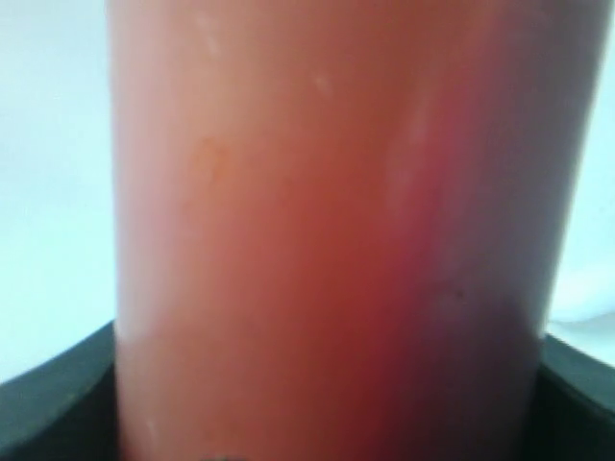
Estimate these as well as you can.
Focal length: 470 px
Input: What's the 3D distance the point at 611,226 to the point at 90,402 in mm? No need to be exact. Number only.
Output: 179
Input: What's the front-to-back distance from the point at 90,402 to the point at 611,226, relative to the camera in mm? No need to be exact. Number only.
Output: 102
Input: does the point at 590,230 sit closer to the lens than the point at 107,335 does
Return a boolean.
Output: false
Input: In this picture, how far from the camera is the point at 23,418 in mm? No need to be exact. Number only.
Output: 65
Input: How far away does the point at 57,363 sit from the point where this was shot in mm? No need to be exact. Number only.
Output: 80
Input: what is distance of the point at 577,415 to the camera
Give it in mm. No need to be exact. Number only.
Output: 73
